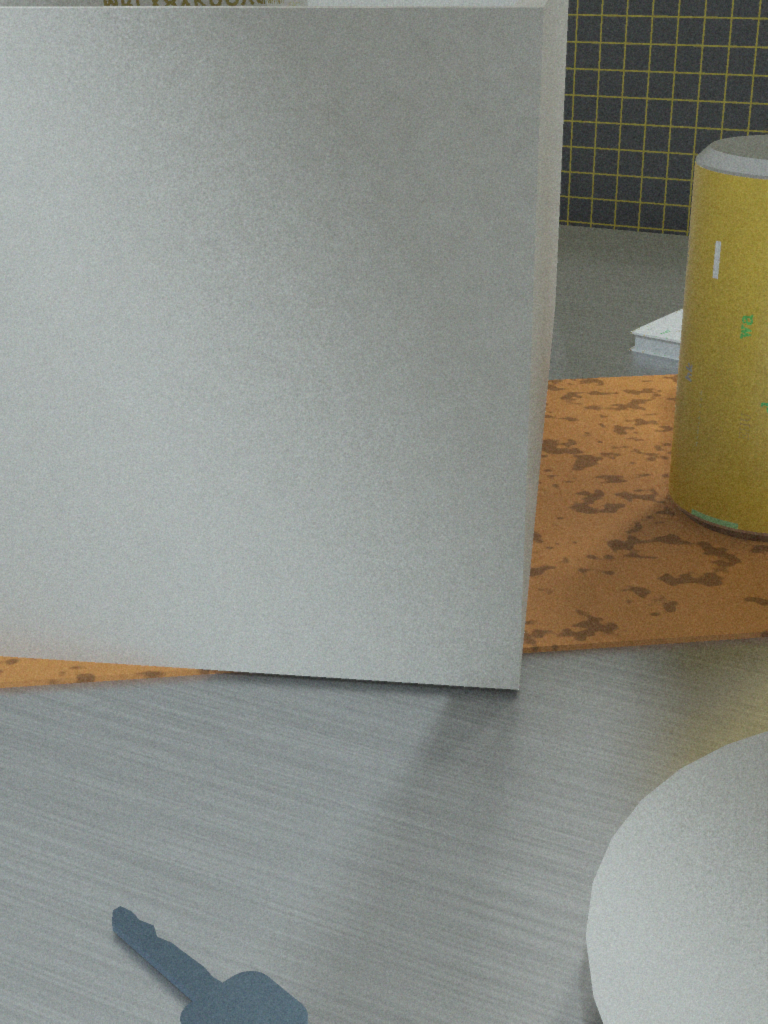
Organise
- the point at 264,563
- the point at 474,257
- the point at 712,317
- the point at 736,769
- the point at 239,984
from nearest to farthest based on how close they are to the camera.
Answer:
1. the point at 239,984
2. the point at 736,769
3. the point at 474,257
4. the point at 264,563
5. the point at 712,317

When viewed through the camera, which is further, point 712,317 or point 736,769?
point 712,317

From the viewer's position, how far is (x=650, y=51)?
91.0 cm

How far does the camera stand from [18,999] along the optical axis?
0.852 ft

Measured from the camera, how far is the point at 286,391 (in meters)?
0.335

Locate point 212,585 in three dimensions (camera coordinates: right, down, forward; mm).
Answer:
(-46, 20, 360)

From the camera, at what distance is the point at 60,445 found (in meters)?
0.350

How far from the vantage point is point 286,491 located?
1.135ft

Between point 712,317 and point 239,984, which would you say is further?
point 712,317

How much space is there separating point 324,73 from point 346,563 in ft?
0.399

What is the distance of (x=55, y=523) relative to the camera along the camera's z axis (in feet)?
1.178

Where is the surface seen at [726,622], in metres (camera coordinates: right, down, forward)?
(0.099, 0.032, 0.393)

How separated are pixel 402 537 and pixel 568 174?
2.229ft

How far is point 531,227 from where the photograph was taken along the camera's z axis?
0.311 metres

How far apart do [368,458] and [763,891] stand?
0.452 feet

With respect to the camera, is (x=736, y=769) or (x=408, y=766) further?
(x=408, y=766)

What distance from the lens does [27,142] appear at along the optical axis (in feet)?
1.048

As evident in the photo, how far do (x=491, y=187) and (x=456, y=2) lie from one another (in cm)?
39.6

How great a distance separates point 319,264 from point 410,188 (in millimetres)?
28

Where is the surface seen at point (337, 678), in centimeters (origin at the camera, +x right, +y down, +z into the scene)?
(-1.3, 4.5, 36.9)

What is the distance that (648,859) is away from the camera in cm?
26.7

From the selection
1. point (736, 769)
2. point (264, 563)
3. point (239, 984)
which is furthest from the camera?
point (264, 563)

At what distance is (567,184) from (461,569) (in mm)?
679
